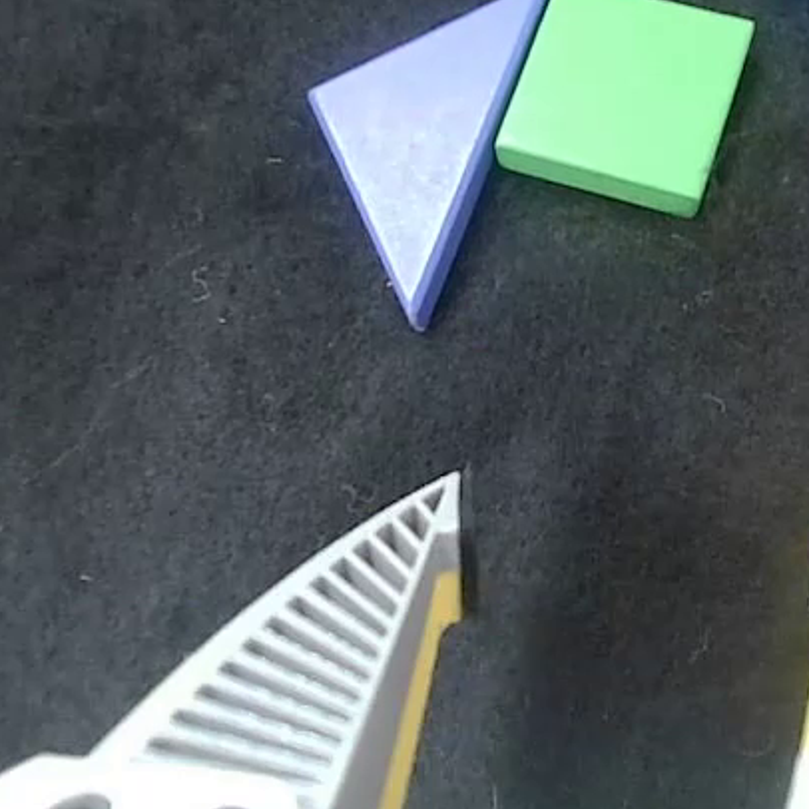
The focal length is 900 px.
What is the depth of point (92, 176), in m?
0.171
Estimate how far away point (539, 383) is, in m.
0.159
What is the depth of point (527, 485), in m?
0.156
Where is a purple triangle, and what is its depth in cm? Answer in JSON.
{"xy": [421, 142], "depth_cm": 16.1}
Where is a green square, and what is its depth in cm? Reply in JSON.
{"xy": [626, 90], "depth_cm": 15.8}
